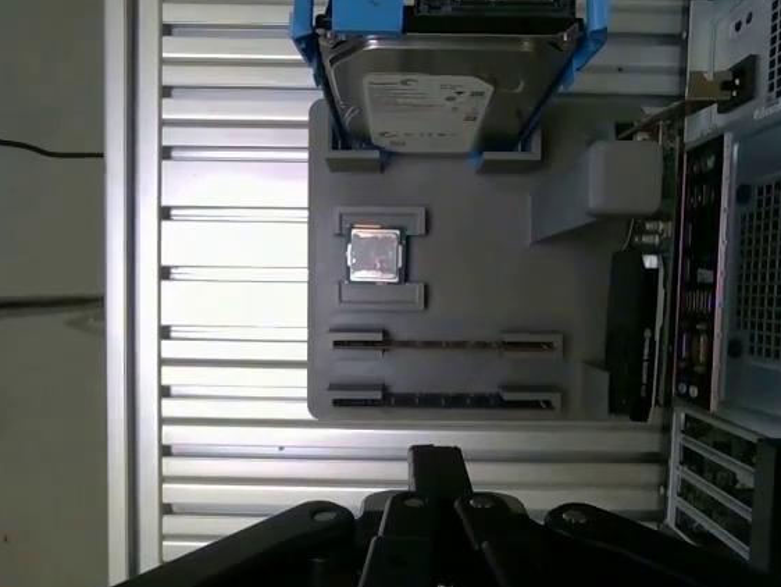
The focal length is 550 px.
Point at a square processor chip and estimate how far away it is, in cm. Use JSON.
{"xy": [374, 255], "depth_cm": 34.1}
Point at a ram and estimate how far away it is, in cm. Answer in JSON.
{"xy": [445, 395], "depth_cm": 35.5}
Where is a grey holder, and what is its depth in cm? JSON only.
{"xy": [562, 294], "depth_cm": 35.3}
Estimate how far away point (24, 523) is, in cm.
118.5
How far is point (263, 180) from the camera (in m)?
0.358
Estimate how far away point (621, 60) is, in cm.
35.5
